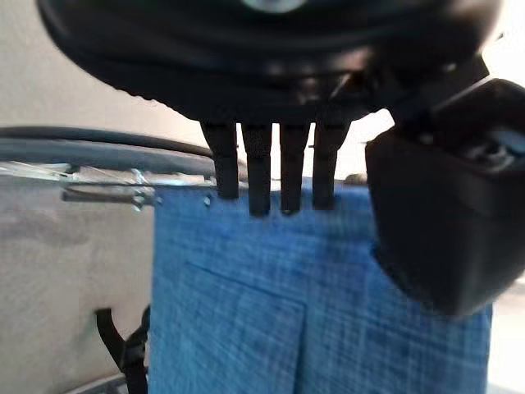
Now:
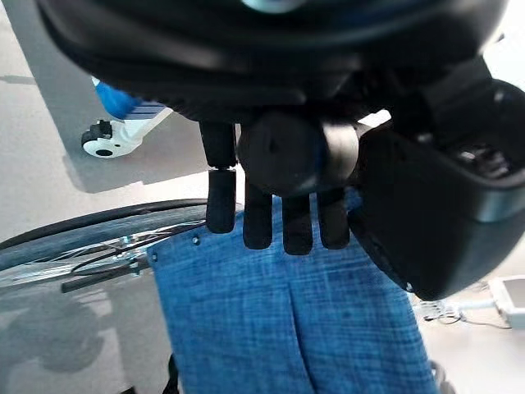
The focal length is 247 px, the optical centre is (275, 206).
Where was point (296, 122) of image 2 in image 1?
moved
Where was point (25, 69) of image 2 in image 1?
out of view
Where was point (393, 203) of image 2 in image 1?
on the gripper
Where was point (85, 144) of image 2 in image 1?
hidden
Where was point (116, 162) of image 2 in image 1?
hidden
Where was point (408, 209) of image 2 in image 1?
on the gripper
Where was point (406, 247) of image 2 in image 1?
on the gripper
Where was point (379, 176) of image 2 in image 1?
on the gripper
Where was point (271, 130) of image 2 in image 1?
moved
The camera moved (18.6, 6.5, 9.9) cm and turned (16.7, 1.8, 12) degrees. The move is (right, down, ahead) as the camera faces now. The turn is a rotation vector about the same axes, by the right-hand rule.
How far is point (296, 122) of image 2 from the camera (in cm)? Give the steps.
Match in image 1: it moved, so can't triangulate
Depth ~ 6.6 cm
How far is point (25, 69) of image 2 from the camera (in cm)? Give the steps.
Match in image 1: out of view, so can't triangulate
Depth ~ 63.4 cm
